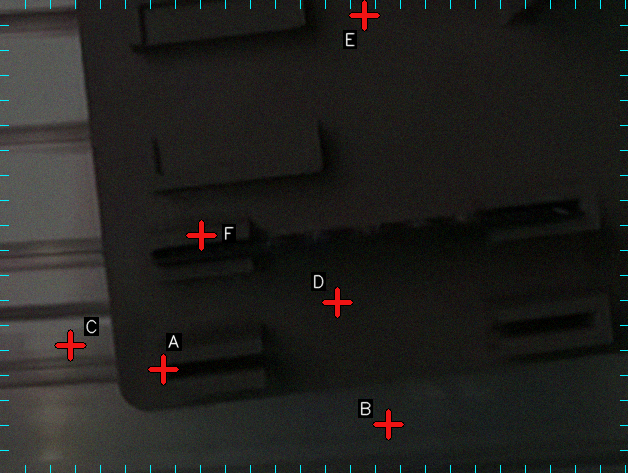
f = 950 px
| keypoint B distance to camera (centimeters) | 33 |
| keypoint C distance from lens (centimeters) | 32 |
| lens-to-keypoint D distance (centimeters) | 32 |
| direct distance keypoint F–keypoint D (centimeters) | 6 |
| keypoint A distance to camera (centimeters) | 29 |
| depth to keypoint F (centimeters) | 29 |
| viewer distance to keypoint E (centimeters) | 31 |
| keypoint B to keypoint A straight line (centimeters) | 8 |
